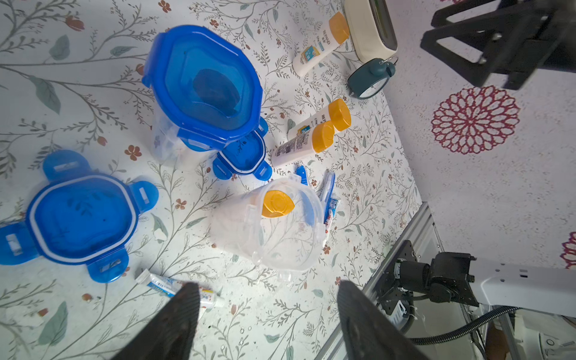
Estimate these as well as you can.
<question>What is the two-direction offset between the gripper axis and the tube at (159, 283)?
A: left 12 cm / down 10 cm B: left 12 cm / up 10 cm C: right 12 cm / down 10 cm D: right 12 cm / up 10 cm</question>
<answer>A</answer>
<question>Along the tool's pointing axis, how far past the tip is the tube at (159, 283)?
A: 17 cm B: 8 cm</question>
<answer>B</answer>
